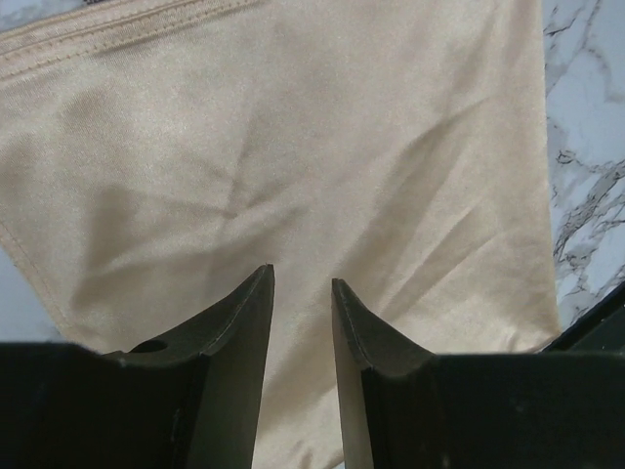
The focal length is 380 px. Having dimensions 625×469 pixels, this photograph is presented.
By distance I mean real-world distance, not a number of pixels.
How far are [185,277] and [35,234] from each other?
0.195ft

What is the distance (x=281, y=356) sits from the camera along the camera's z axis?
0.202 metres

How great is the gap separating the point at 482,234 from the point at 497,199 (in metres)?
0.021

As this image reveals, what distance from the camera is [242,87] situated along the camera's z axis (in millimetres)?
154

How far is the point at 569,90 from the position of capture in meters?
0.205

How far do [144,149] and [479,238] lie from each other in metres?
0.180

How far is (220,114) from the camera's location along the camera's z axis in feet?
0.509

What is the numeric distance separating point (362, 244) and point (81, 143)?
130 millimetres

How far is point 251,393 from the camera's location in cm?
11.4

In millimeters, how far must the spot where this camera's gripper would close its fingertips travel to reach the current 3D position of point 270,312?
34

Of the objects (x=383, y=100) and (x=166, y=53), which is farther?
(x=383, y=100)

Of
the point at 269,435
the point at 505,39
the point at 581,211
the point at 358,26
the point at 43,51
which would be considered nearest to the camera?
the point at 43,51

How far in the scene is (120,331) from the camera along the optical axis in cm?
17.1

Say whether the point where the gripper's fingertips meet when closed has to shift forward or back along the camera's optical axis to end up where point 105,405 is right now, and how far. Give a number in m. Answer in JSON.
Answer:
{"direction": "back", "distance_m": 0.106}

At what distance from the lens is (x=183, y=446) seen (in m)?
0.063

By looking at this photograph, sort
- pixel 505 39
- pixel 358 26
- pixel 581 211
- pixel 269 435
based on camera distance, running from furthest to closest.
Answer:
pixel 581 211 > pixel 269 435 > pixel 505 39 > pixel 358 26

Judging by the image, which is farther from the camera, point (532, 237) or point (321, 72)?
point (532, 237)

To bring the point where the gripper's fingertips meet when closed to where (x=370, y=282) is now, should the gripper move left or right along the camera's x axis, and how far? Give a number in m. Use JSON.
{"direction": "right", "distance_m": 0.036}

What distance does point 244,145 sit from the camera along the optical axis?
162 mm

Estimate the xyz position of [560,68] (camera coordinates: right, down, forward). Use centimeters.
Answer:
(12.9, -9.0, 19.9)

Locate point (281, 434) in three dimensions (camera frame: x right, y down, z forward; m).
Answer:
(-0.019, 0.113, 0.220)

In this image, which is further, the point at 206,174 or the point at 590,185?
the point at 590,185

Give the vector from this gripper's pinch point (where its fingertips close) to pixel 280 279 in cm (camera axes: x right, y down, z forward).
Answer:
(-1.0, 0.1, 3.8)

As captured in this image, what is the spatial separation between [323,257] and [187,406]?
0.134 meters

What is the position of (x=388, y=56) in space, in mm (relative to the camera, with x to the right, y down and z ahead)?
(32, -81, 169)

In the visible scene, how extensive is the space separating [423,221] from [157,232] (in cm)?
13.1

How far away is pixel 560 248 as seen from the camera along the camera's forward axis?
0.243m
